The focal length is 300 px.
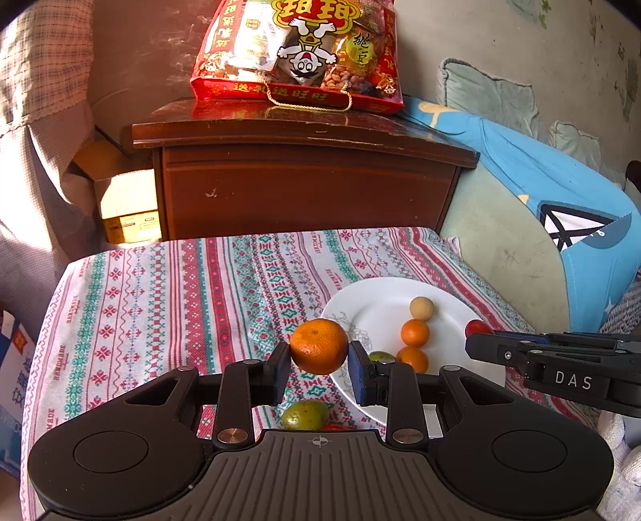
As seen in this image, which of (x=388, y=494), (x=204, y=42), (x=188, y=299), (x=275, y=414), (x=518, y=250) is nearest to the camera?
(x=388, y=494)

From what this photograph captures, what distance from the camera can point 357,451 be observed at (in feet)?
0.182

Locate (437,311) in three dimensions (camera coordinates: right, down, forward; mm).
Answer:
(138, 42, 337)

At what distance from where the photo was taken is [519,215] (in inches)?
13.91

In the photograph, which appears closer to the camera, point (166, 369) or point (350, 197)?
point (166, 369)

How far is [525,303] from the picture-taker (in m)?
0.353

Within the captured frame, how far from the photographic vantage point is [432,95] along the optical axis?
678 millimetres

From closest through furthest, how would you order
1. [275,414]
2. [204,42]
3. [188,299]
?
[275,414] < [188,299] < [204,42]

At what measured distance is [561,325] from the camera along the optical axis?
292 millimetres

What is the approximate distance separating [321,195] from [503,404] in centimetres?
36.6

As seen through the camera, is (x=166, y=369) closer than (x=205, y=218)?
Yes

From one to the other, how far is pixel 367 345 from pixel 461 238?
300mm

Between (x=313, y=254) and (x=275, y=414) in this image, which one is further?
(x=313, y=254)

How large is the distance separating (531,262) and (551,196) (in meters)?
0.097

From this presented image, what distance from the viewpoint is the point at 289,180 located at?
369mm

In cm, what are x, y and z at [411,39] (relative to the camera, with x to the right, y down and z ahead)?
(24.0, -63.5, 58.7)

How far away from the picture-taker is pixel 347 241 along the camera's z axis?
426 millimetres

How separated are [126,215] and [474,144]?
24.30 inches

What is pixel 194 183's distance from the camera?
1.093ft

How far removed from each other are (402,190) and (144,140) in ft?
1.184

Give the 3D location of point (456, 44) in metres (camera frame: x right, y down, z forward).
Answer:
(0.396, -0.681, 0.612)

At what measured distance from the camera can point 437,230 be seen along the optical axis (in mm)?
513

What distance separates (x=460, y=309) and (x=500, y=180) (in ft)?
0.707
